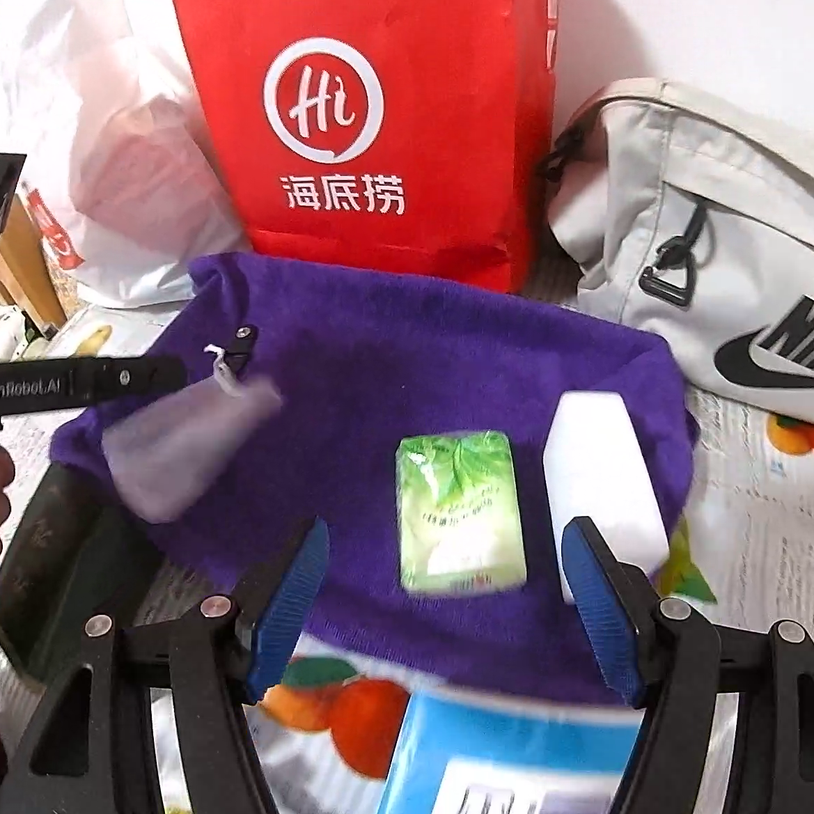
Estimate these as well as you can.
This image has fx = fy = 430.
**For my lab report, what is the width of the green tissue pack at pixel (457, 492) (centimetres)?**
5.4 centimetres.

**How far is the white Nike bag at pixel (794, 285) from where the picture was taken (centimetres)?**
17.0 centimetres.

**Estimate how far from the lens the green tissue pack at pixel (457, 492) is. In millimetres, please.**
194 millimetres.

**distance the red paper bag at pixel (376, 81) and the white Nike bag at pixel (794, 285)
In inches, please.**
9.9 inches.

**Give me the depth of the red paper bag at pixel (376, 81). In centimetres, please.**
17.6 centimetres.

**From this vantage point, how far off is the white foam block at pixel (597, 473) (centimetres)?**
15.4 centimetres.

